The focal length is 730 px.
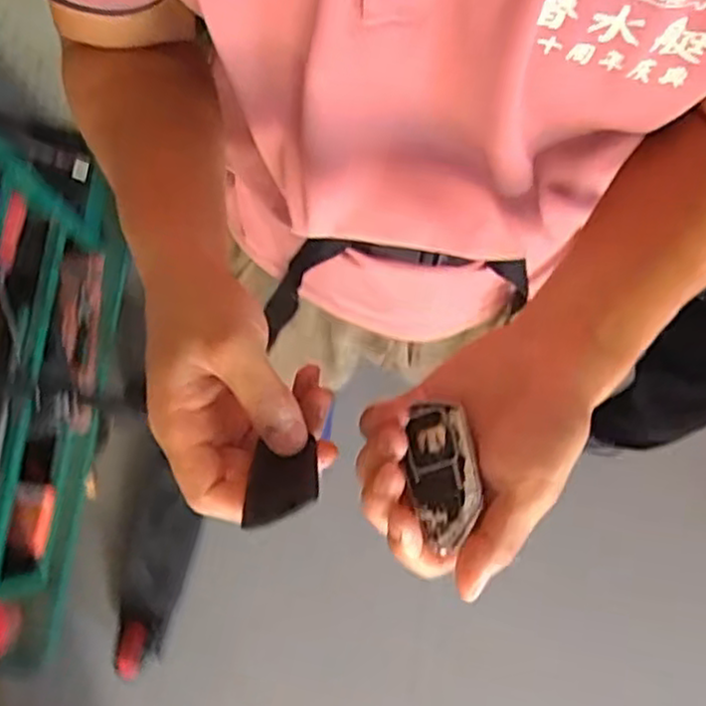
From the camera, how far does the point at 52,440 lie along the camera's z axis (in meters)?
1.381

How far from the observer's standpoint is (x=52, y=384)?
133.4 cm

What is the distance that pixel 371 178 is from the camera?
17.63 inches

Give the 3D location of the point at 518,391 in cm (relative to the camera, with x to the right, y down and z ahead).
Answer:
(8.0, 1.8, 35.1)

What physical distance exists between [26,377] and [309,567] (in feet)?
2.347

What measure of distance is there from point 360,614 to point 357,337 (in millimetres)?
992

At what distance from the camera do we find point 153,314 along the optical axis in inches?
13.97

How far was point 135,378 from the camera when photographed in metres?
1.546

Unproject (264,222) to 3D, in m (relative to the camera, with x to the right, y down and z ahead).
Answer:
(-0.072, -0.106, 0.589)

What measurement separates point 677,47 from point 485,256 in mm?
202

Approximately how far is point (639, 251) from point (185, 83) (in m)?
0.295

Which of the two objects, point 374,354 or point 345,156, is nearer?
point 345,156

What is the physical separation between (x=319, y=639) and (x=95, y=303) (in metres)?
0.817

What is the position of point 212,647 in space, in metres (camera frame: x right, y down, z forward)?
(-0.288, 0.603, 1.488)

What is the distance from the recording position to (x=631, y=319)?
37.8 cm

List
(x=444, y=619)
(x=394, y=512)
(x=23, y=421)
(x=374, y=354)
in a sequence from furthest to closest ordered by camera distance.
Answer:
1. (x=444, y=619)
2. (x=23, y=421)
3. (x=374, y=354)
4. (x=394, y=512)

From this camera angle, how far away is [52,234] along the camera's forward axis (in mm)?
1245

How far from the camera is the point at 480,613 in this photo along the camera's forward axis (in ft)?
5.075

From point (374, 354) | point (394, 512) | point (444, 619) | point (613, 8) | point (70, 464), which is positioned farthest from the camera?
point (444, 619)

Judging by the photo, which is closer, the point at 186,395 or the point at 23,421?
the point at 186,395

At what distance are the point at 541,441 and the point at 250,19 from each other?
0.807ft

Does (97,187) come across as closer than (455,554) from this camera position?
No

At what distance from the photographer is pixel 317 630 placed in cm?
152.2
